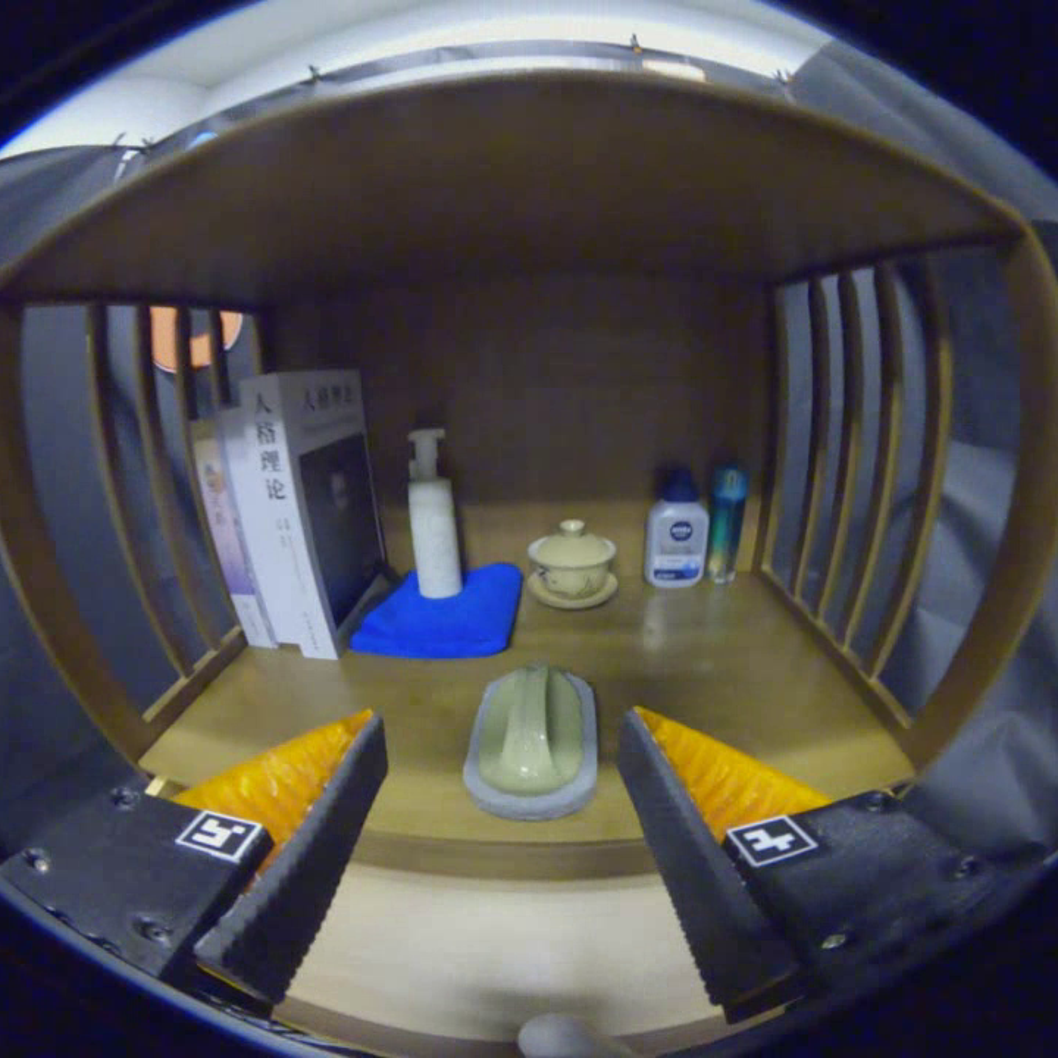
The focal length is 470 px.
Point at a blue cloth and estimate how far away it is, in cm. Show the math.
Pixel: (460, 626)
Endpoints: (364, 618), (517, 608)
Span in the image = √((517 - 364)² + (618 - 608)²) = 153 px
Physical span ≈ 13.3 cm
Distance from the camera = focal length · physical span / span in the image = 470 · 13.3 / 153 = 40.9 cm
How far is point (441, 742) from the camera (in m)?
0.272
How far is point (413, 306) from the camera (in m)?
0.392
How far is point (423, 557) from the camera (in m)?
0.447
